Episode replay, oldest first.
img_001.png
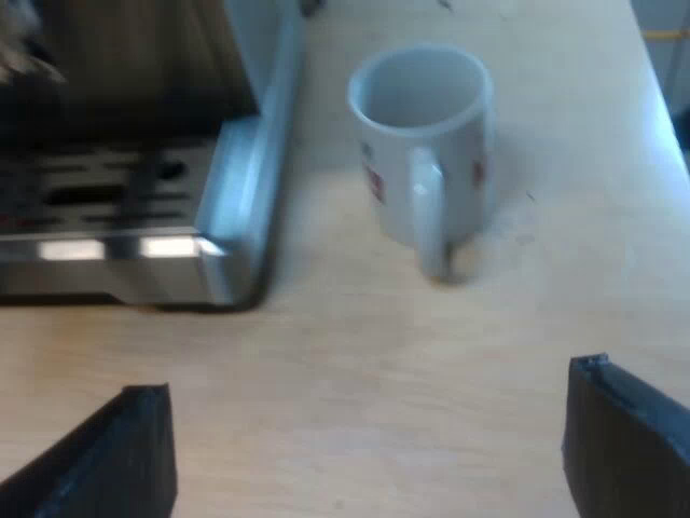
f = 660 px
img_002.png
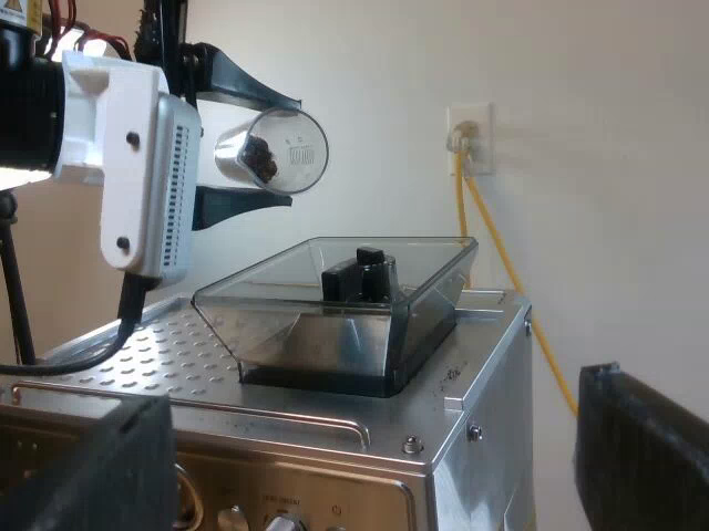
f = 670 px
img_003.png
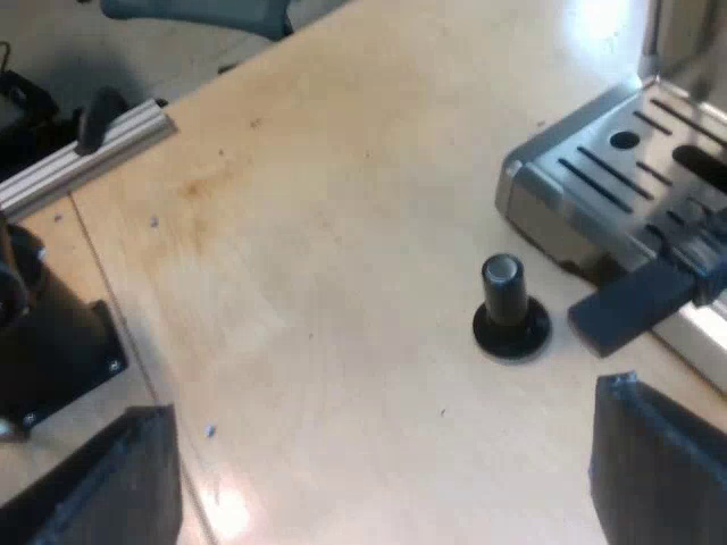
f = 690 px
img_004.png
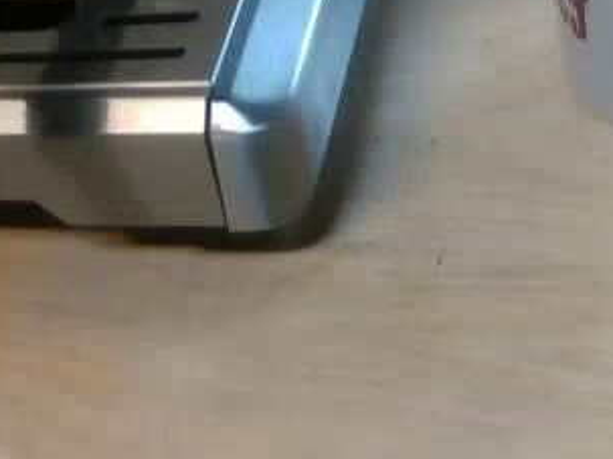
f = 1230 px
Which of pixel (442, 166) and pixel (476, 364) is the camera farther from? Pixel (442, 166), it's more distant.
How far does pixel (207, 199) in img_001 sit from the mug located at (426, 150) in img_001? It's about 13.9 cm.
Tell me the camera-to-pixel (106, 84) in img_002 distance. Approximately 32.0 cm.
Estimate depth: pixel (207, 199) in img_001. Close to 40.5 cm.
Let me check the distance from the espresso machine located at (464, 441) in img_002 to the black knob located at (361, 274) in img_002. Close to 15.2 cm.
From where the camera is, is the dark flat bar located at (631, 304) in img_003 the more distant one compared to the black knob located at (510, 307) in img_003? No.
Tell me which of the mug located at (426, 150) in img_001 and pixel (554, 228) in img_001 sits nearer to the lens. The mug located at (426, 150) in img_001 is closest.
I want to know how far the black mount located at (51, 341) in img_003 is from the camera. Its depth is about 47.4 cm.
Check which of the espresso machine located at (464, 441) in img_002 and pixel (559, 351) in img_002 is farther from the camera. The farther one is pixel (559, 351) in img_002.
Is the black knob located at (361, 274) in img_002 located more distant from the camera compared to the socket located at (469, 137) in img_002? No.
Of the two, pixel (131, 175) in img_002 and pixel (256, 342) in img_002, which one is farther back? That's pixel (256, 342) in img_002.
